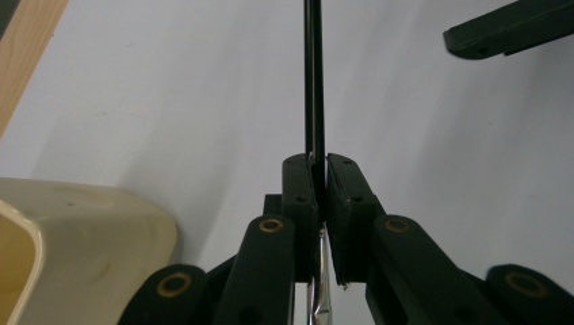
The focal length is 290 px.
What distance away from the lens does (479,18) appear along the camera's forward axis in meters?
0.113

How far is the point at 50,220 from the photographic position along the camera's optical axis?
138 millimetres

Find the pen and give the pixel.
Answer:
[313, 75]

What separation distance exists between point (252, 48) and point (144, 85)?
103 mm

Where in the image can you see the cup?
(75, 229)

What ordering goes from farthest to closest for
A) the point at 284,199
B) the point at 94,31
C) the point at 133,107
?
1. the point at 94,31
2. the point at 133,107
3. the point at 284,199

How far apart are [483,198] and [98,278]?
0.238 meters

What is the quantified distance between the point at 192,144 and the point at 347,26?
15.3 centimetres

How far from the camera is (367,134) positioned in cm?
21.1

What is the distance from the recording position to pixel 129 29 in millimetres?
270

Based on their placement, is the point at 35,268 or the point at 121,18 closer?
the point at 35,268

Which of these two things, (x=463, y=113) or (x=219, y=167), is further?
(x=219, y=167)

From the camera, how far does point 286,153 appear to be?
223mm

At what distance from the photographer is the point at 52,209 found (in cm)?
14.9

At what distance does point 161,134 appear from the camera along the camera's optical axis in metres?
0.248

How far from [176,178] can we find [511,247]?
0.241 metres

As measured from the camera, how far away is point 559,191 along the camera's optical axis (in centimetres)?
18.1

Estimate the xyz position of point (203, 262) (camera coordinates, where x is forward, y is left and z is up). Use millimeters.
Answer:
(225, 64, -76)

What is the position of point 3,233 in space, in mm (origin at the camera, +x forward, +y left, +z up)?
(178, 173, -43)
